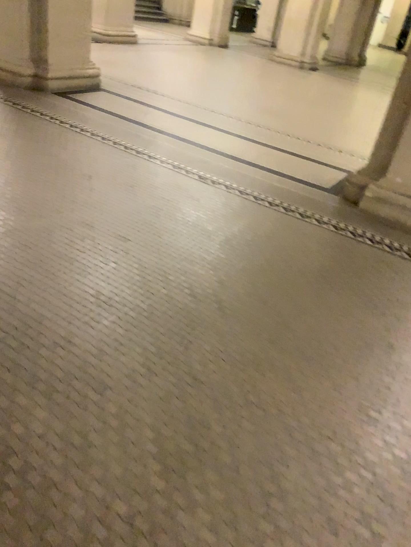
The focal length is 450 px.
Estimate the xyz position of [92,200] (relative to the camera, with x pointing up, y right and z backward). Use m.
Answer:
(0.41, -0.69, -2.78)

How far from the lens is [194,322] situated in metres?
1.95

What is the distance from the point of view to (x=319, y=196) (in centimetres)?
354

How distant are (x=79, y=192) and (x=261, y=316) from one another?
4.86 ft

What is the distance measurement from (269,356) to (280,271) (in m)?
0.71

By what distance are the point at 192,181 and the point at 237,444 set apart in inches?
88.9

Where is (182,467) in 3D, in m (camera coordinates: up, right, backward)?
(-0.59, -0.07, -1.35)

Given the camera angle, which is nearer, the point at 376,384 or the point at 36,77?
the point at 376,384

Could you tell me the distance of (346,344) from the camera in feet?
6.56

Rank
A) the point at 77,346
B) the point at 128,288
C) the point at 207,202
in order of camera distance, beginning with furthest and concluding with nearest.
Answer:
the point at 207,202 → the point at 128,288 → the point at 77,346

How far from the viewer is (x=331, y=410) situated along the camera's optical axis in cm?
165

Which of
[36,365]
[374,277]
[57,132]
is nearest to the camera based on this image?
[36,365]

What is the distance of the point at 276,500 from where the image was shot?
4.29ft

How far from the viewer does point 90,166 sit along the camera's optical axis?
3248 millimetres

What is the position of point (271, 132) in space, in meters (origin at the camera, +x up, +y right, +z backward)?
(1.47, 0.73, -4.95)

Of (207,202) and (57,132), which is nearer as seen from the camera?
(207,202)

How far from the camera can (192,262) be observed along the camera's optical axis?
7.75 feet

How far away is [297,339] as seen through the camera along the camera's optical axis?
77.4 inches

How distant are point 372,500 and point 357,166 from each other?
11.9 ft

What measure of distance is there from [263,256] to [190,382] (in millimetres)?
1097

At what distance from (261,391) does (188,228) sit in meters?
1.26

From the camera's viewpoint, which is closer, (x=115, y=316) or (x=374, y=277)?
(x=115, y=316)

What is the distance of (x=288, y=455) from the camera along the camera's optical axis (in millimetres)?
1449
